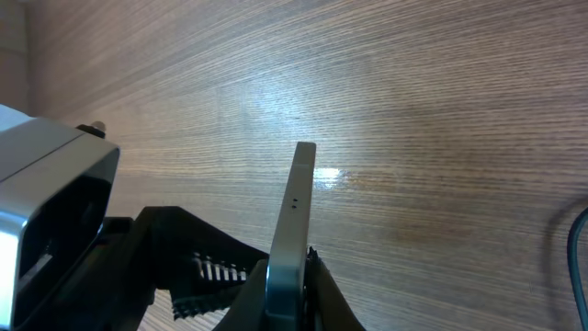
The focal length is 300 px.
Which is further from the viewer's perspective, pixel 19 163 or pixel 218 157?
pixel 218 157

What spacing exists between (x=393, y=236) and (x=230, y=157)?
0.595 ft

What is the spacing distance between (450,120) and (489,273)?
0.339ft

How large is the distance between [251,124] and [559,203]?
0.244 metres

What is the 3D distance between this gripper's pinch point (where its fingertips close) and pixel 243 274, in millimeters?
68

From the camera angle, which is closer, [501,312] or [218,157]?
[501,312]

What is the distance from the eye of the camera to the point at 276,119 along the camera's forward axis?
28.3cm

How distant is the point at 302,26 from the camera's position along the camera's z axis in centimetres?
26.5

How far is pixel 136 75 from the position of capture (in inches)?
16.36

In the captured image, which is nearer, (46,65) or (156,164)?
(156,164)

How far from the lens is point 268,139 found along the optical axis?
28.9 cm

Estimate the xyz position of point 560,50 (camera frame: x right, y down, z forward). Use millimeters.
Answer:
(155, -66, 170)

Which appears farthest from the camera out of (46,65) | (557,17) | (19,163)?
(46,65)

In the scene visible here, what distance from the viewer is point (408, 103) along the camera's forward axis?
0.713 feet

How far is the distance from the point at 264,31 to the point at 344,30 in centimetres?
8.6

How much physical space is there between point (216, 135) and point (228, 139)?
1.9cm

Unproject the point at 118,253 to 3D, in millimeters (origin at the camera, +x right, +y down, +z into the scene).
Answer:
(-71, 36, 122)

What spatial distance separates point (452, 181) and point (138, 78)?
409 mm

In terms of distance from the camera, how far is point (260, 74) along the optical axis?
0.293 m

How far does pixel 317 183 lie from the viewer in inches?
10.28

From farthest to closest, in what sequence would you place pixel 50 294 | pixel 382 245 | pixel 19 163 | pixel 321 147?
pixel 321 147 → pixel 382 245 → pixel 50 294 → pixel 19 163

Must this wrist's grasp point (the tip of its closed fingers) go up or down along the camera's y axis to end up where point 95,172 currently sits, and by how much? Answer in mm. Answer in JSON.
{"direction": "up", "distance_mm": 33}

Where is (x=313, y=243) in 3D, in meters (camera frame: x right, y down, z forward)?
(0.020, 0.069, 0.265)

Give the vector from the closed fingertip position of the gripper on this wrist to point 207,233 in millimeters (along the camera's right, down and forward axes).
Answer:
(-41, -1, 52)

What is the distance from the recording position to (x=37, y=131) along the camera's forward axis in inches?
3.11

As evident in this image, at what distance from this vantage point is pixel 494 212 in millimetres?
190

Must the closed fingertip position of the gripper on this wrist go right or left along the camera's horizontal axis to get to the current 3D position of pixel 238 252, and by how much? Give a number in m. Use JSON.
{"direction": "left", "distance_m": 0.026}
